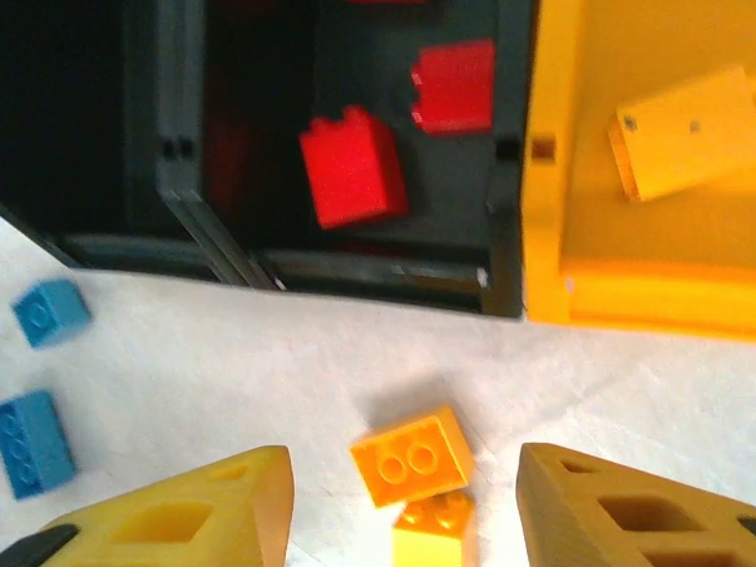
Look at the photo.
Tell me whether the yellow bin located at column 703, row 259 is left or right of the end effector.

Right

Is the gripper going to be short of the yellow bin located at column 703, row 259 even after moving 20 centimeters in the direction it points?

No

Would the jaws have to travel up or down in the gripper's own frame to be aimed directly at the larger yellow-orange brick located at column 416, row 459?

Down

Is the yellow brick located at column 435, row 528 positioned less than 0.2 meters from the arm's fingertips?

Yes

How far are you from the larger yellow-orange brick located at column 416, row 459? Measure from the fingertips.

13.4 centimeters

